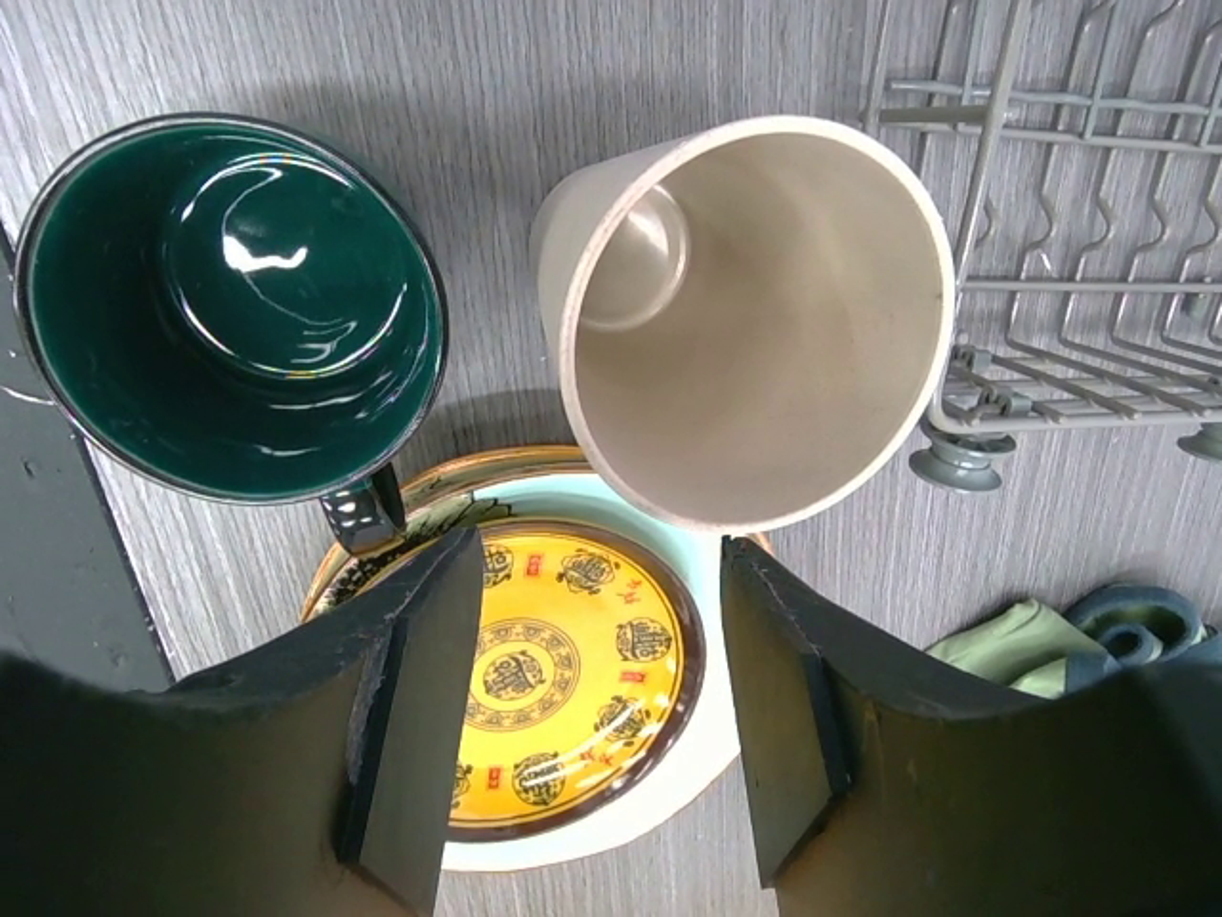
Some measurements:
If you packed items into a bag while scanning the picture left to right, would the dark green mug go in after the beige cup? no
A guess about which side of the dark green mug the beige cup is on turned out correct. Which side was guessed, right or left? right
